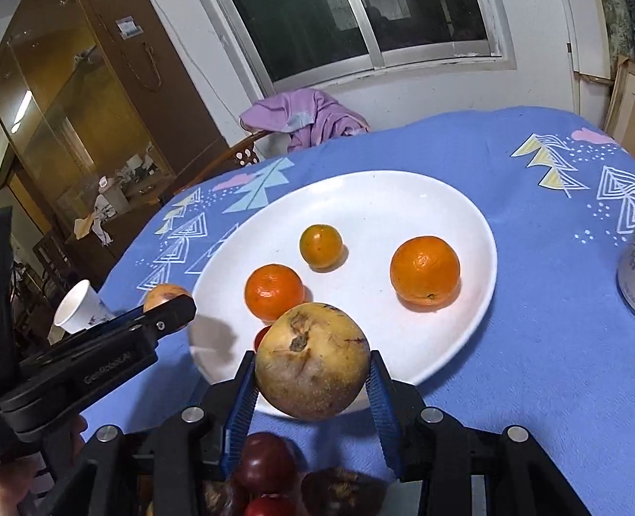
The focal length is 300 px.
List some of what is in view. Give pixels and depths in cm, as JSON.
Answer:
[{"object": "dull yellow-brown round fruit", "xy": [312, 360], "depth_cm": 9.8}, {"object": "small greenish-yellow citrus", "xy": [320, 246], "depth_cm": 24.8}]

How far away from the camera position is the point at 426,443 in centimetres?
6.4

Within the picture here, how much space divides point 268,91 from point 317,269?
1.35 meters

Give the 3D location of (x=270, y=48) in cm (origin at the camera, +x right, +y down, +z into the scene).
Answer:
(-21.9, -100.9, 116.6)

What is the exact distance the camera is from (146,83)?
900 mm

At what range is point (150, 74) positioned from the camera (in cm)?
91.3

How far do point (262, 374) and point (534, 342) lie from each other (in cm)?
17.3

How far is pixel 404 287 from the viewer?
0.18 meters

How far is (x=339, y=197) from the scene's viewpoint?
1.049 ft

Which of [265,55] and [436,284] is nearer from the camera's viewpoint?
[436,284]

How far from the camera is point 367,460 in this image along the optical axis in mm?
143

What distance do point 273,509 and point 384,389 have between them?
108 millimetres

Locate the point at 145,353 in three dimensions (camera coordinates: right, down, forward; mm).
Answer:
(-81, 43, 119)

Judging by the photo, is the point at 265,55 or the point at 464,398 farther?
the point at 265,55

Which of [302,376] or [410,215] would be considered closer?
[302,376]

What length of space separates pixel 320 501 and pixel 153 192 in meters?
1.21

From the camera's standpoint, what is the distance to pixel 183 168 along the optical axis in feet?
3.67

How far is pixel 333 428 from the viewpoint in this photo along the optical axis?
0.16m
